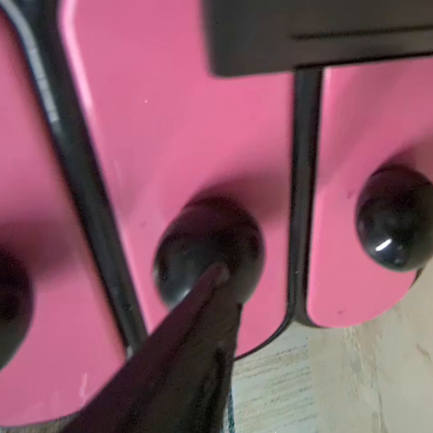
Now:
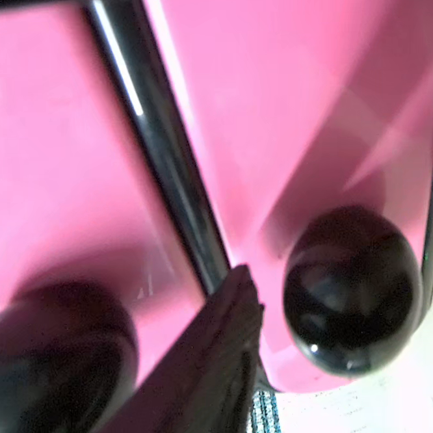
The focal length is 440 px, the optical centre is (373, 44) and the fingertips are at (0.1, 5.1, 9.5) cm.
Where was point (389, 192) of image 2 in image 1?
[419, 159]
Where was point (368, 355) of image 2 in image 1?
[410, 254]
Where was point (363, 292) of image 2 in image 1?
[410, 217]
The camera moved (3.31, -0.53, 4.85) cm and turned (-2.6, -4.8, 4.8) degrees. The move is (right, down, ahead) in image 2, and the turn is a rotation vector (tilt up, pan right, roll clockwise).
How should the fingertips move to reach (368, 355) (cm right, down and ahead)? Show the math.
Match in image 1: (410, 254)
Lens distortion: small
Without the rotation = (410, 254) rotated by (2.6, 4.8, -4.8) degrees = (463, 227)
Disparity in y = 227 - 355 = -128 px
Pixels from centre = 227 - 44 = 183 px
Depth = (focal length * move down - pixels from centre * move ahead) / disparity = (440 * (-0.53) - 183 * 4.85) / (-128) = (-233.2 - 887.55) / (-128) = -1120.75 / (-128) = 8.8 cm
Right of the camera ≈ -0.1 cm
Down from the camera ≈ 5.8 cm
From the fingertips = (right, down, depth) - fingertips = (-0.1, 5.8, 8.8) - (0.1, 5.1, 9.5) = (-0.2, 0.7, -0.7) cm
Would the fingertips close on that exact spot? yes
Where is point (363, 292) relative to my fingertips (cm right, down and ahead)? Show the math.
Match in image 1: (410, 217)
Lens distortion: small
Without the rotation = (410, 217) rotated by (2.6, 4.8, -4.8) degrees = (460, 191)
Disparity in y = 191 - 292 = -101 px
Pixels from centre = 191 - 44 = 147 px
Depth = (focal length * move down - pixels from centre * move ahead) / disparity = (440 * (-0.53) - 147 * 4.85) / (-101) = (-233.2 - 712.95) / (-101) = -946.15 / (-101) = 9.4 cm
Right of the camera ≈ -0.2 cm
Down from the camera ≈ 4.9 cm
From the fingertips = (right, down, depth) - fingertips = (-0.2, 4.9, 9.4) - (0.1, 5.1, 9.5) = (-0.3, -0.2, -0.1) cm
Would the fingertips close on that exact spot? yes
